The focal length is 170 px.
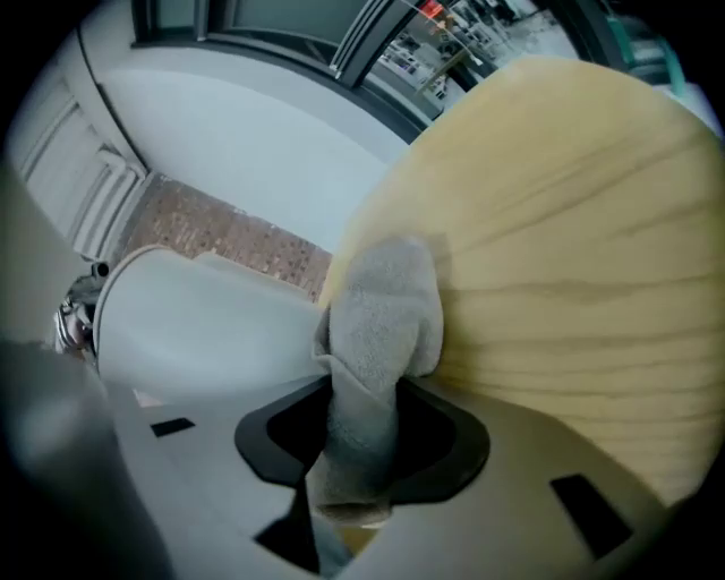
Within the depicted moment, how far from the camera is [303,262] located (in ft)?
4.97

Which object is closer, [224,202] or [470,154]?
[470,154]

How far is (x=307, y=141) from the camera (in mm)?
545

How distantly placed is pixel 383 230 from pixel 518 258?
0.686ft

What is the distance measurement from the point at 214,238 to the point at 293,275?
0.77 m

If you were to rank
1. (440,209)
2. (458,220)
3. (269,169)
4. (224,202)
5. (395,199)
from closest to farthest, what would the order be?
(458,220) → (440,209) → (395,199) → (269,169) → (224,202)

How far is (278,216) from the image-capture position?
48.85 inches

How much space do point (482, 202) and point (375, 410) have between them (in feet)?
0.52

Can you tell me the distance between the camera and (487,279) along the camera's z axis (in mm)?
89

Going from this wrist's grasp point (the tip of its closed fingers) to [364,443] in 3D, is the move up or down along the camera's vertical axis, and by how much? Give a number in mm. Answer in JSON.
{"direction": "down", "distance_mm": 28}

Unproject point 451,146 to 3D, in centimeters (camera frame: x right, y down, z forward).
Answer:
(11.2, -18.5, 16.7)

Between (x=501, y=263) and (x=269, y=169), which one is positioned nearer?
(x=501, y=263)

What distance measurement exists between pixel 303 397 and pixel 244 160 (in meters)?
1.18

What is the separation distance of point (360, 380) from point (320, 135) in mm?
787

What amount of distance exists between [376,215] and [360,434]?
32.8 cm

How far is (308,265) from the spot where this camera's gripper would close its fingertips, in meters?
1.54

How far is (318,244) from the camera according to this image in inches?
60.41

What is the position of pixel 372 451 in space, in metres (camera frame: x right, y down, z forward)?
(0.005, 0.087, 0.073)

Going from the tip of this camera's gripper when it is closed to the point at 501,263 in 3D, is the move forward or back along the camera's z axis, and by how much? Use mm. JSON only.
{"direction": "back", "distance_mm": 22}

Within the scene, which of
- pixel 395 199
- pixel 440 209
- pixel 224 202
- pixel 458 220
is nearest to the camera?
pixel 458 220

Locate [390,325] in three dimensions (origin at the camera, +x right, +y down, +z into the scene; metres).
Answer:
(0.015, 0.019, 0.094)

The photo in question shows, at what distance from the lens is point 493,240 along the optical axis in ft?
0.30

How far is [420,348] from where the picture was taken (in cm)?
10.0

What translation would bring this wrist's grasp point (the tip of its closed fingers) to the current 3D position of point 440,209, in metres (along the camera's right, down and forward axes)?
(0.083, -0.135, 0.046)

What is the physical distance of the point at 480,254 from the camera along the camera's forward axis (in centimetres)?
9.9

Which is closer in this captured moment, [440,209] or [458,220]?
[458,220]

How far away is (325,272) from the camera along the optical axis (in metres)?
1.61
